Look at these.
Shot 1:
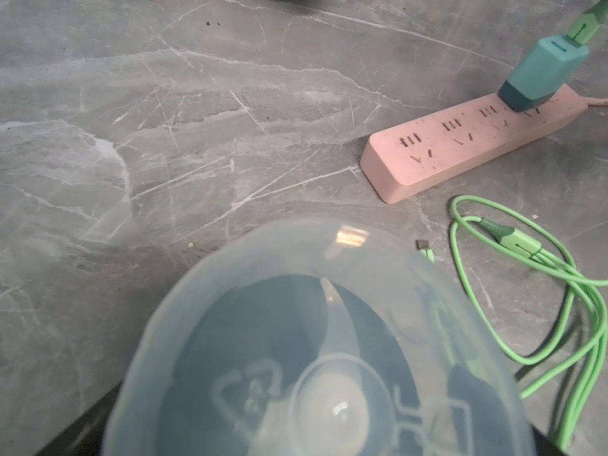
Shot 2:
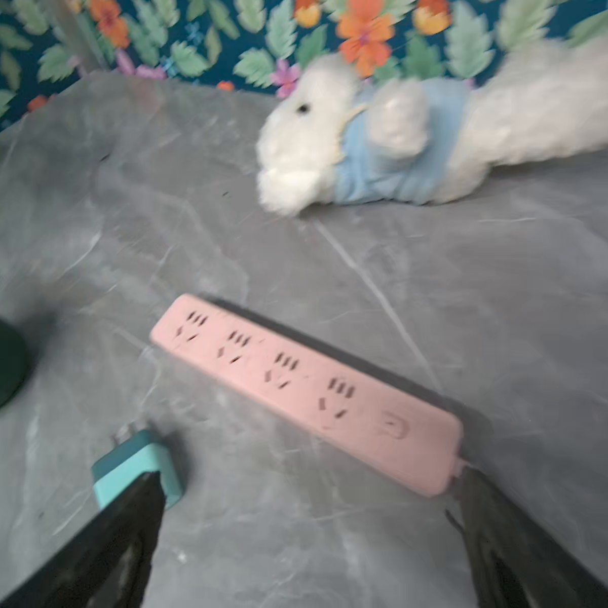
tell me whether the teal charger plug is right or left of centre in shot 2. left
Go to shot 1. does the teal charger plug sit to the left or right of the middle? right
